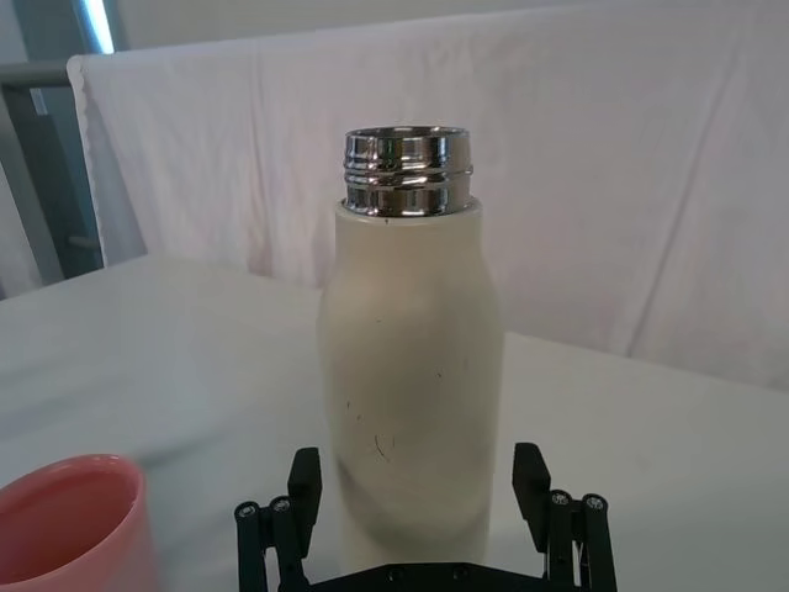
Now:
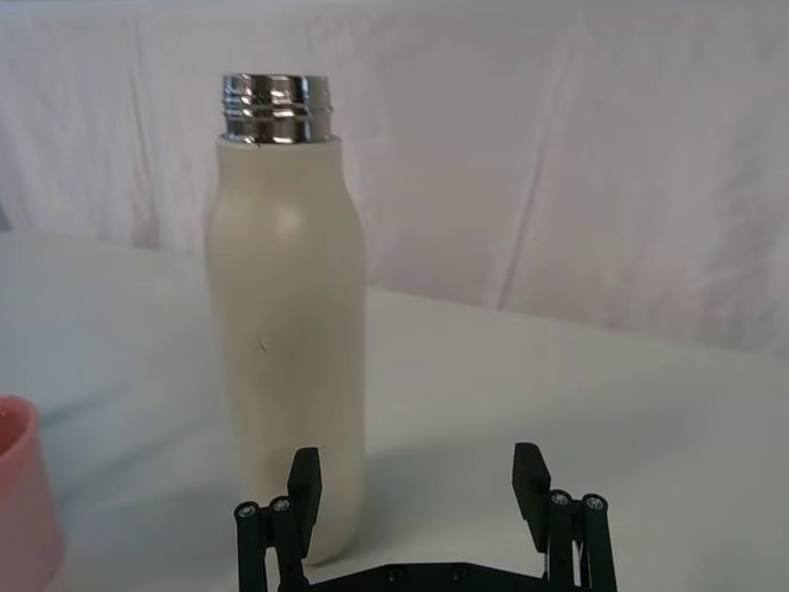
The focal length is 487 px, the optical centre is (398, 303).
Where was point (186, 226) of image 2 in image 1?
[297, 252]
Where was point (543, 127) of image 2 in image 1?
[691, 150]
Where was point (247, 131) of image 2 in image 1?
[371, 201]
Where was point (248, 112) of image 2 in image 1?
[373, 180]
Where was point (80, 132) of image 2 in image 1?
[207, 163]
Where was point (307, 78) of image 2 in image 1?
[445, 135]
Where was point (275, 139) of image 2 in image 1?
[404, 213]
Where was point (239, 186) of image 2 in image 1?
[360, 266]
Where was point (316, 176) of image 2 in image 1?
[451, 254]
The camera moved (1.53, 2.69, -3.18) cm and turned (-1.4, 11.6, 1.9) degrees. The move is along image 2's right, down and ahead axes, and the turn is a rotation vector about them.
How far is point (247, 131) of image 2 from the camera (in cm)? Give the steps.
Match in image 1: (371, 201)
Lens distortion: small
Corrected for the turn = (371, 201) rotated by (1.4, -11.6, -1.9) degrees = (265, 188)
Parallax in y = 188 − 131 = 57 px
Pixels from centre = 188 − 303 = -115 px
Depth = (focal length × move down − pixels from centre × move ahead) ÷ parallax = (487 × 2.69 − (-115) × (-3.18)) ÷ 57 = (1310.03 − 365.7) ÷ 57 = 944.33 ÷ 57 = 16.6 cm
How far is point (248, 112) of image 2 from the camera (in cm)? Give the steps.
Match in image 1: (373, 180)
Lens distortion: small
Corrected for the turn = (373, 180) rotated by (1.4, -11.6, -1.9) degrees = (267, 166)
Parallax in y = 166 − 112 = 54 px
Pixels from centre = 166 − 303 = -137 px
Depth = (focal length × move down − pixels from centre × move ahead) ÷ parallax = (487 × 2.69 − (-137) × (-3.18)) ÷ 54 = (1310.03 − 435.66) ÷ 54 = 874.37 ÷ 54 = 16.2 cm
